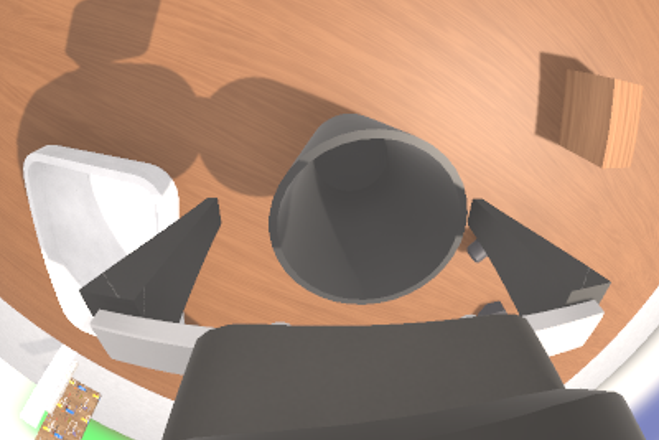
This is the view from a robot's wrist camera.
Which way to the cup at pixel column 366, row 213 from the tool tip, left or right?
right

Which way to the block at pixel column 600, row 119 from the tool tip, left or right?
right

Which way to the tray at pixel column 93, row 216 from the tool tip, left or right?
left

